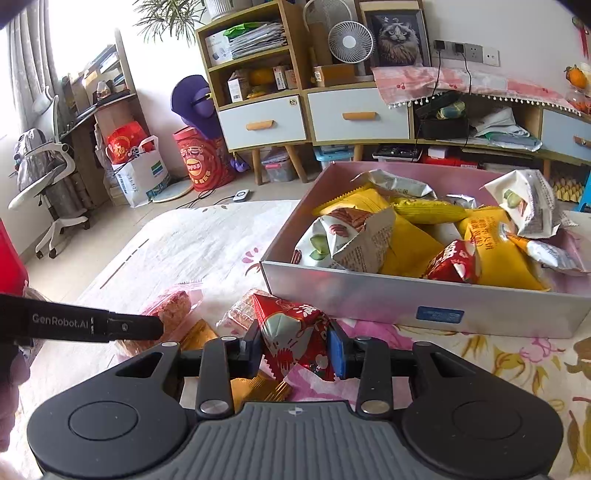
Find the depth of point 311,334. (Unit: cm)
12.8 cm
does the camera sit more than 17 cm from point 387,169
Yes
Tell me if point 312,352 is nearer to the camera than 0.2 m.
Yes
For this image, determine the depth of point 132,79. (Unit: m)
1.254 m
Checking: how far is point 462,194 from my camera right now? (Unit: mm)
276 mm
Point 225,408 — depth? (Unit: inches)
2.2 in
